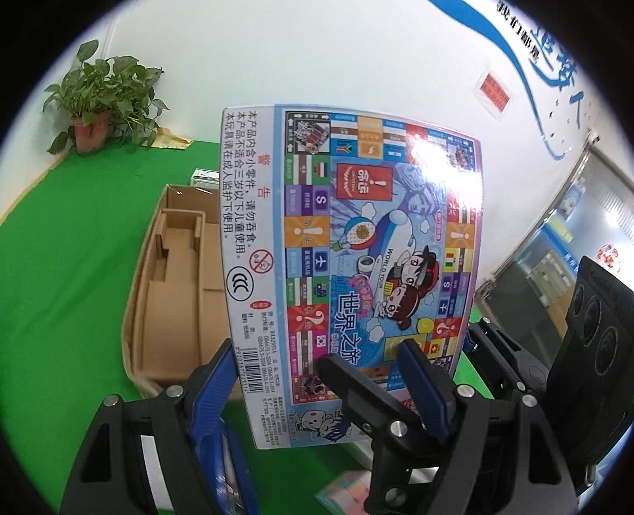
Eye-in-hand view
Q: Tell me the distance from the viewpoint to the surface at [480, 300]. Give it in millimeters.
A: 2166 millimetres
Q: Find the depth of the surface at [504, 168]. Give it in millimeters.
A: 1118 millimetres
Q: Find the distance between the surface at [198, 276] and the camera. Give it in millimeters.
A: 308 millimetres
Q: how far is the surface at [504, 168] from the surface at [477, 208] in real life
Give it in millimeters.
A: 1624 millimetres
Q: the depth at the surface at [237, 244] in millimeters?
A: 93 millimetres
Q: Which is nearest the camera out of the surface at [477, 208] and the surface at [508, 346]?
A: the surface at [477, 208]
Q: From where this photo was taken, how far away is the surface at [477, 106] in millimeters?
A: 825 millimetres
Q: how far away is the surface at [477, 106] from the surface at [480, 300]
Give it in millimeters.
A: 1972 millimetres
